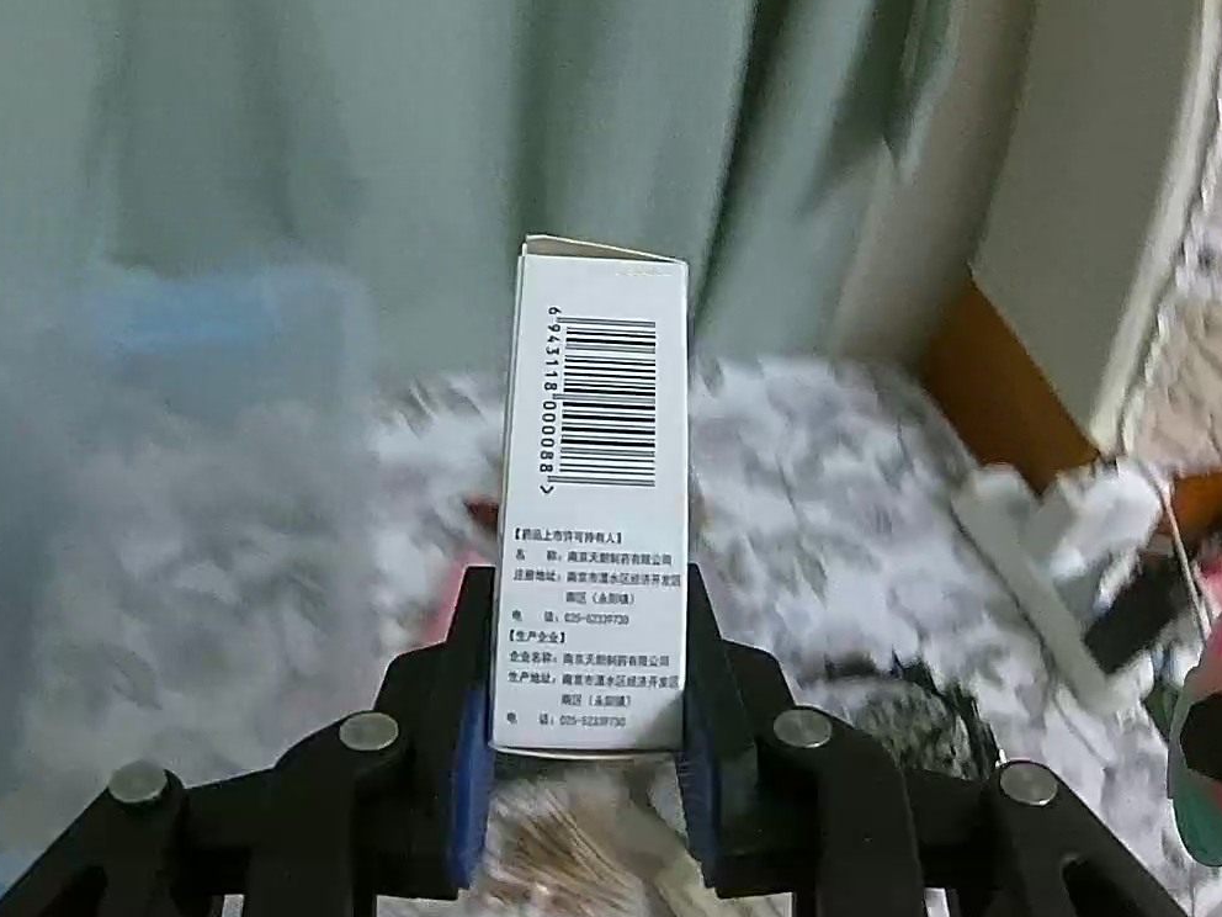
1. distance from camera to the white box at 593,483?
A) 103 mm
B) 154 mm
A) 103 mm
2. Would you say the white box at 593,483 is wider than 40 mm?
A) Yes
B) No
B) No
